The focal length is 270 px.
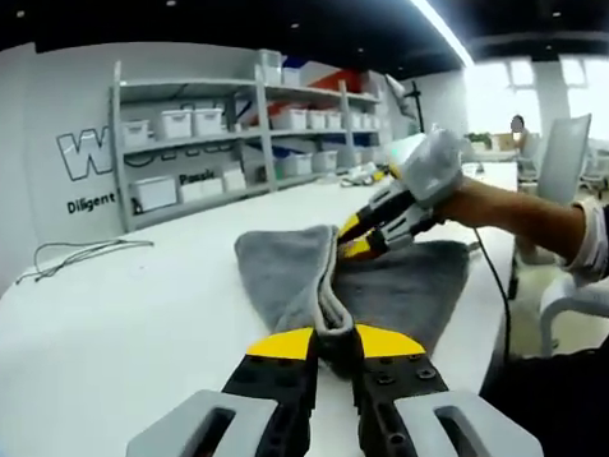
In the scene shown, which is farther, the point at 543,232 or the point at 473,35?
the point at 473,35

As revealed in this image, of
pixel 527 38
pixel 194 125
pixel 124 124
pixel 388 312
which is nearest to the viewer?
pixel 388 312

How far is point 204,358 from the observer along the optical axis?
9.06 inches

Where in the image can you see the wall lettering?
(93, 153)

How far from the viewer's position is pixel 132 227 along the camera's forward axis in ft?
6.560

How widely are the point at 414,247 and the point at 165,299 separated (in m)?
0.385

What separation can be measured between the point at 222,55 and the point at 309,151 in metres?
2.115

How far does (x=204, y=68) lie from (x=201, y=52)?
234 millimetres

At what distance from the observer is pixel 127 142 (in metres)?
1.987

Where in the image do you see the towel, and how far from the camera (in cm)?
(354, 282), 31.6 cm

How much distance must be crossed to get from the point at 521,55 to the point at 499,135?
3.522 m

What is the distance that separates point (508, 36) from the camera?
10.142 ft

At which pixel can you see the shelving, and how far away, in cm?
(239,134), 262.6 cm

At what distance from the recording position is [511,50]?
364.2 cm

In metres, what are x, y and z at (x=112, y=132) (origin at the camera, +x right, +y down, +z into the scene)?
(-2.097, -0.965, 2.235)

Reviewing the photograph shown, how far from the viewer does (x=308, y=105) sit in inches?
166.33

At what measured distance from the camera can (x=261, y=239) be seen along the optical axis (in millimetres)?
456

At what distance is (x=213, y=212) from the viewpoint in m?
1.131

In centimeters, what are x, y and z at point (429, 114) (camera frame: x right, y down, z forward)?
(296.7, -273.1, 557.2)

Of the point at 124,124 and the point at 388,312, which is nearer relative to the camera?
the point at 388,312
